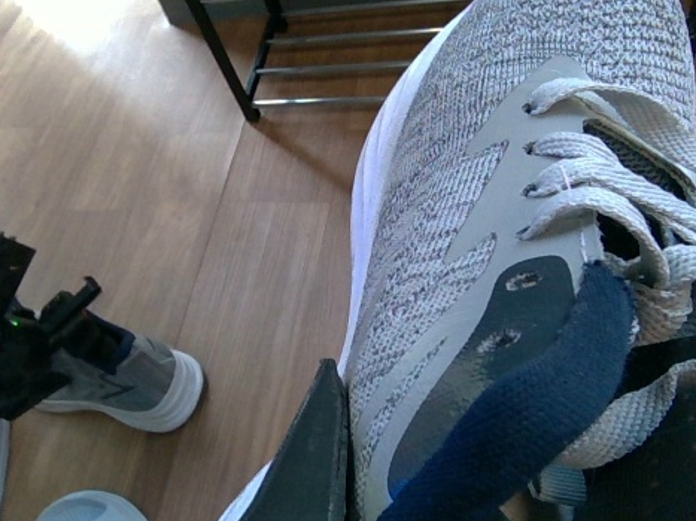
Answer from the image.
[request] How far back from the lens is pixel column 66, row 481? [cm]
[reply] 61.4 centimeters
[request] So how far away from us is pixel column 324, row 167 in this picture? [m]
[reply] 0.751 meters
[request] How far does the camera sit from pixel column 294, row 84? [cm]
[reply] 84.4 centimeters
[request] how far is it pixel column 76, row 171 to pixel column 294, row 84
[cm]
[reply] 34.6 centimeters
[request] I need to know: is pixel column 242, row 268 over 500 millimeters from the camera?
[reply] yep
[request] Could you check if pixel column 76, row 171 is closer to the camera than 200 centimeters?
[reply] yep
